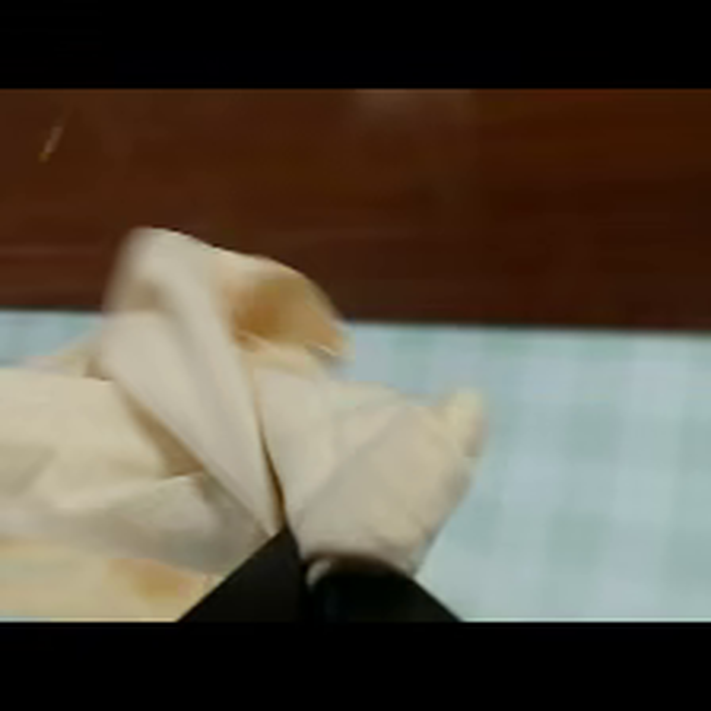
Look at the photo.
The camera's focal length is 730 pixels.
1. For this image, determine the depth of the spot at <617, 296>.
Depth: 58 cm.
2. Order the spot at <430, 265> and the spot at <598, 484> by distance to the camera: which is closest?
The spot at <598, 484> sits closer.
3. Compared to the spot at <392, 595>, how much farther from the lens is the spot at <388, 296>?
Something like 52 cm.
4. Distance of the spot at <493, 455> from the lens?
About 58 cm.
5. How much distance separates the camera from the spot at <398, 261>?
The spot at <398, 261> sits about 65 cm away.
